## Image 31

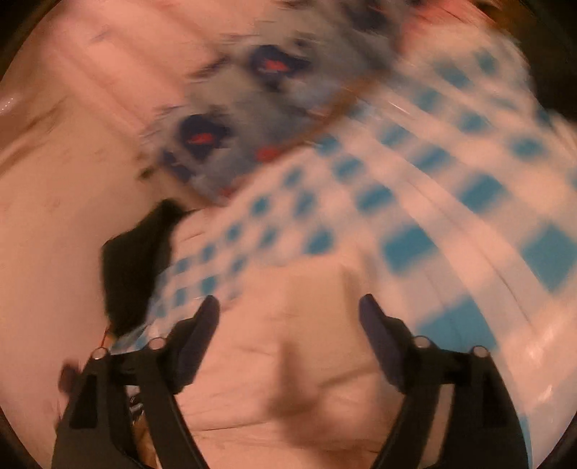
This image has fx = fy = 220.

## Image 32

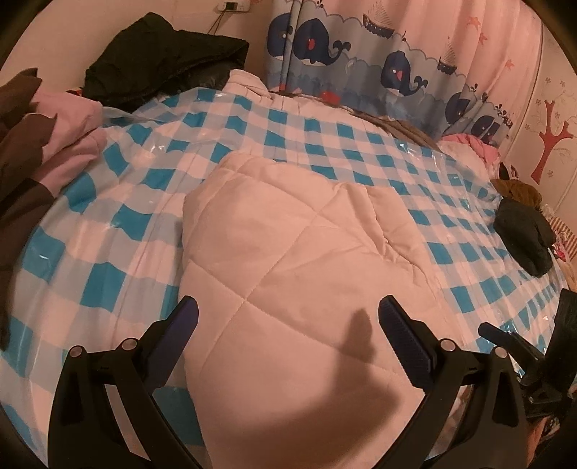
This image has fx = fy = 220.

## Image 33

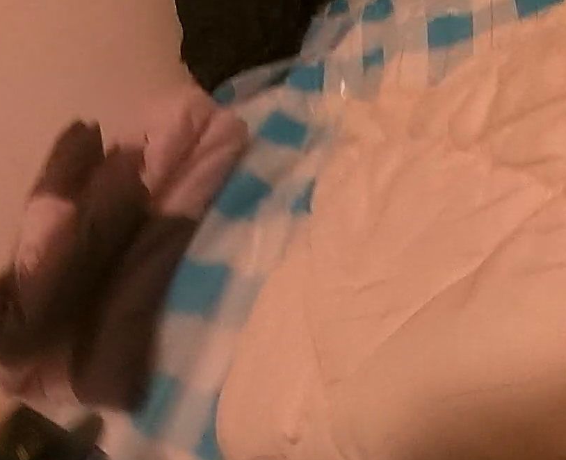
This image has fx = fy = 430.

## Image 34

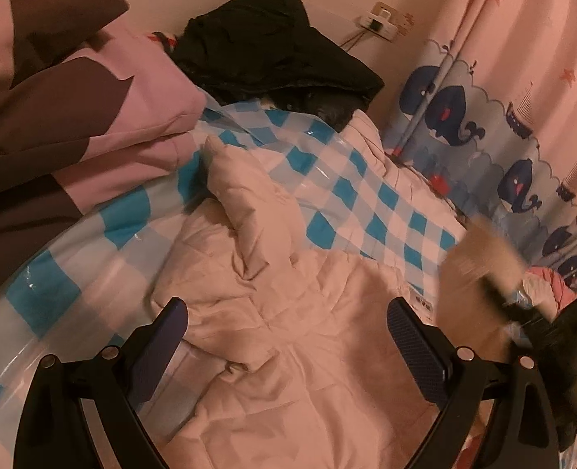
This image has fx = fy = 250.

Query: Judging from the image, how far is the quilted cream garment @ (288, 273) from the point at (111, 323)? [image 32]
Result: 17.1 centimeters.
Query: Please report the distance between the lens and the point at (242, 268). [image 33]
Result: 37.3 centimeters.
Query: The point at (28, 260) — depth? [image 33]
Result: 32.3 centimeters.
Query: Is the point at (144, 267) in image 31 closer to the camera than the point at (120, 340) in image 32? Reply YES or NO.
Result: NO.
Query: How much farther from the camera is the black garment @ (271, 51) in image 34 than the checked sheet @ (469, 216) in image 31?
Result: 25.6 centimeters.
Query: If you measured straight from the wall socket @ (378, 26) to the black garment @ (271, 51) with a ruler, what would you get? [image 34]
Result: 51.0 centimeters.
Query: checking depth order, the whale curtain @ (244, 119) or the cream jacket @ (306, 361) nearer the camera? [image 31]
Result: The cream jacket.
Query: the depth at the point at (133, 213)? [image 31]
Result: 89.5 centimeters.
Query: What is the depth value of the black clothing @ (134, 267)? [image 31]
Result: 63.3 centimeters.
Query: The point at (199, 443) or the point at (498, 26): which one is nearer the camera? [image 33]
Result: The point at (199, 443).
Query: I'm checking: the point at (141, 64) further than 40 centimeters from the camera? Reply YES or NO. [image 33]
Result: YES.
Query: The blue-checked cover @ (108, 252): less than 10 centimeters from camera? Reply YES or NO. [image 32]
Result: NO.
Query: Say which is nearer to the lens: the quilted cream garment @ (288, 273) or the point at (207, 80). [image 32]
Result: The quilted cream garment @ (288, 273).
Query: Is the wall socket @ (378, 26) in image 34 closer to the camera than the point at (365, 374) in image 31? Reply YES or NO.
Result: NO.
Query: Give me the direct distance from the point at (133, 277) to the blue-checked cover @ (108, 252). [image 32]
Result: 4.6 centimeters.
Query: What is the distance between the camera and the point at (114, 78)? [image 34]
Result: 10.5 centimeters.
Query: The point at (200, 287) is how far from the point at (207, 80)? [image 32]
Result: 56.2 centimeters.
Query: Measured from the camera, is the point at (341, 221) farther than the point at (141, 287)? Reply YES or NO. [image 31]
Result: NO.
